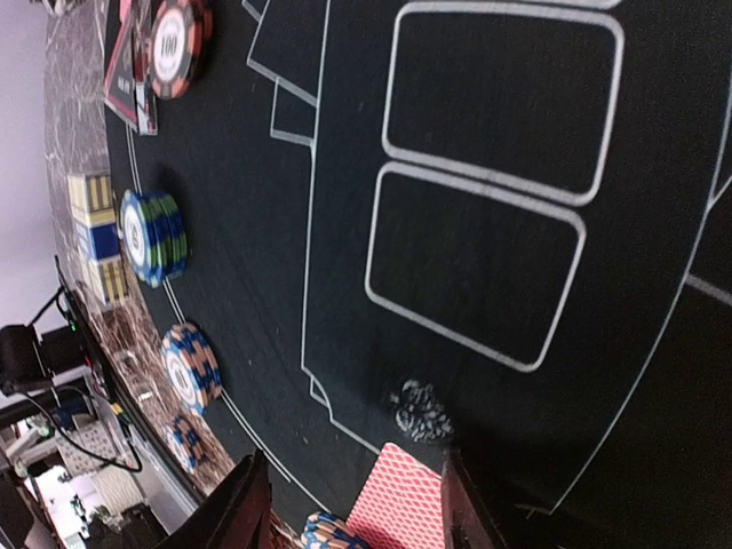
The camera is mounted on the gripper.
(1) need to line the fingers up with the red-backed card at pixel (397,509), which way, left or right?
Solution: Right
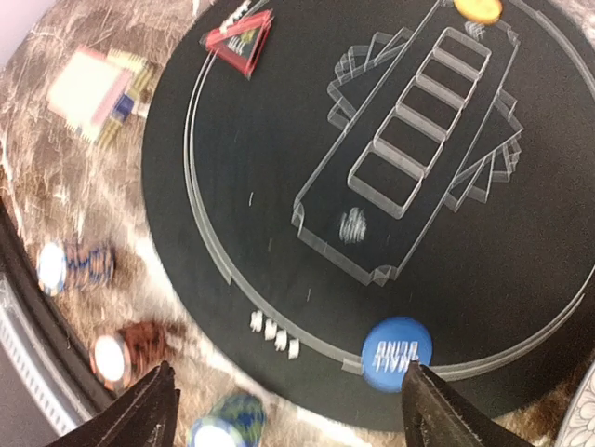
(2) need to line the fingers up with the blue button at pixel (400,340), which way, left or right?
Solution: Right
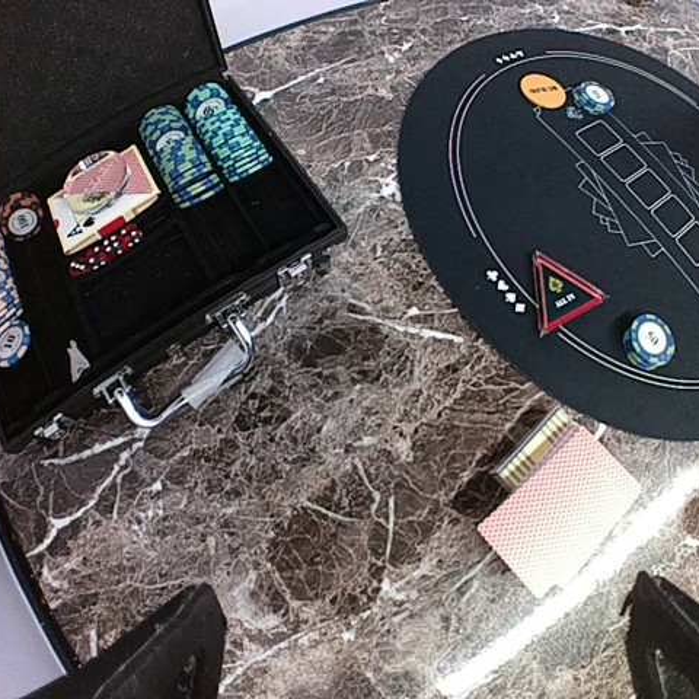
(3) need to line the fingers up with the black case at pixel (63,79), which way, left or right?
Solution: Left
